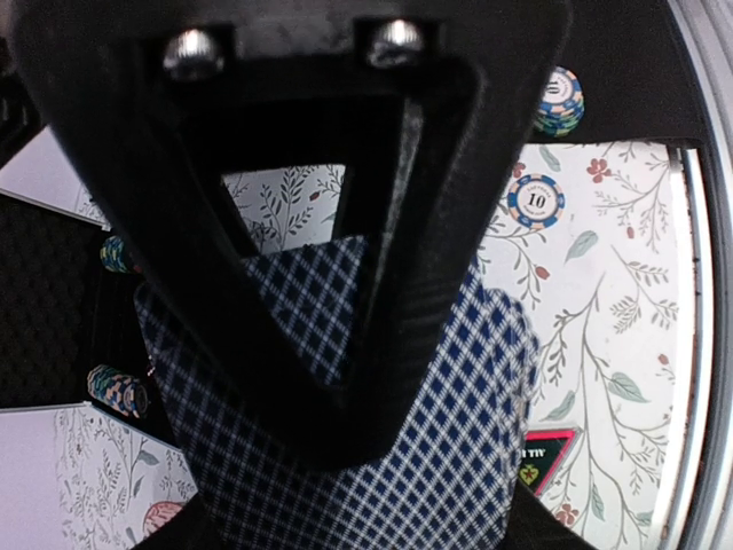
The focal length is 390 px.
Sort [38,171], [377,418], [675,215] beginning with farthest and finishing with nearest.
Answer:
[38,171]
[675,215]
[377,418]

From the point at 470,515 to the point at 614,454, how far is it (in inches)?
8.37

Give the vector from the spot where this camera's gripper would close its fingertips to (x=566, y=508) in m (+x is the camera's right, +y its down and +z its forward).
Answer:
(0.135, 0.107, 0.109)

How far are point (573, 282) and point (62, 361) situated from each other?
0.47 meters

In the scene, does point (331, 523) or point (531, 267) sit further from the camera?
point (531, 267)

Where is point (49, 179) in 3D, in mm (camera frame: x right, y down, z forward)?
(-454, -131, 429)

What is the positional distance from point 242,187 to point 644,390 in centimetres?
36.1

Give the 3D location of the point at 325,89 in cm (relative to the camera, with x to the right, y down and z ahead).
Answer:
(-0.4, -2.1, 4.2)

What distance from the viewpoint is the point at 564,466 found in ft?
0.69

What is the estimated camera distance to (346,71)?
0.04 meters

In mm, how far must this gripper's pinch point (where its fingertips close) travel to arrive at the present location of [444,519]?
36

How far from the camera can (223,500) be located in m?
0.06

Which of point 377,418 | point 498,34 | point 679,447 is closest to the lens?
point 498,34

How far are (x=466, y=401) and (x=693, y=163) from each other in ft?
1.00

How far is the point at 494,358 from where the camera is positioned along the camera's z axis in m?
0.06

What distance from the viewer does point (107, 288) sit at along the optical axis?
35.7 centimetres

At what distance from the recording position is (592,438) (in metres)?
0.21

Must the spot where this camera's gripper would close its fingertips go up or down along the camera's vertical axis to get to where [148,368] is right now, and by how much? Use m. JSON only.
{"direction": "down", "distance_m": 0.042}

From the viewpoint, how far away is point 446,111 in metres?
0.04

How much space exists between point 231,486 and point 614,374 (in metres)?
0.24

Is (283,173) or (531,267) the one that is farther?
(283,173)

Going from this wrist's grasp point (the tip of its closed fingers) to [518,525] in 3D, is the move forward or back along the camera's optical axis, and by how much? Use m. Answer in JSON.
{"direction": "back", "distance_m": 0.032}

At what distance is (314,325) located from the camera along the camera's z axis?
0.06 metres

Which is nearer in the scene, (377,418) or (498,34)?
(498,34)

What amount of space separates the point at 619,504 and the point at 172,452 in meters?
0.39

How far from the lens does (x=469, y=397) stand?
0.208ft

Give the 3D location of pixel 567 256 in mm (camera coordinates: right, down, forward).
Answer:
(135, -9, 235)
